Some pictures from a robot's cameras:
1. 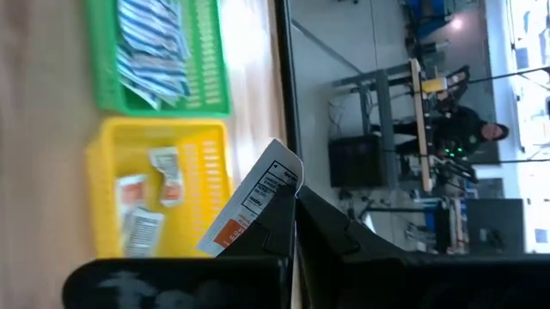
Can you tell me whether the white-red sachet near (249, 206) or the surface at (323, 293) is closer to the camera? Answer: the surface at (323, 293)
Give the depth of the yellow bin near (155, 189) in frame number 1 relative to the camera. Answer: roughly 25.9 cm
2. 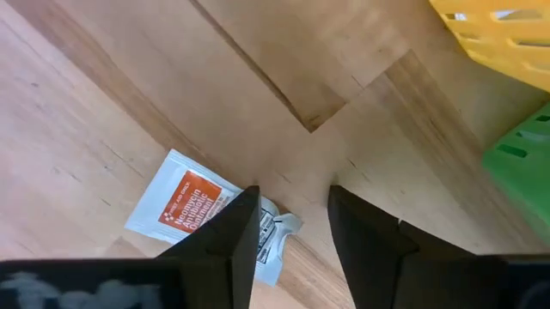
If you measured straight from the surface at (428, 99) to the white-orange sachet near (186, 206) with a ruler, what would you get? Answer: roughly 9.3 cm
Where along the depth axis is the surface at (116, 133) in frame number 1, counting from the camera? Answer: roughly 19.8 cm
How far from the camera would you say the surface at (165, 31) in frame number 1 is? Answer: roughly 25.5 cm
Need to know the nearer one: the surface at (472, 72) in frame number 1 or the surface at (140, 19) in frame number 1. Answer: the surface at (140, 19) in frame number 1
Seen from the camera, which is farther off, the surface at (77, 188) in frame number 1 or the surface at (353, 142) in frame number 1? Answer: the surface at (353, 142) in frame number 1
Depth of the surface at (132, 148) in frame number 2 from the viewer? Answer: roughly 9.8 cm
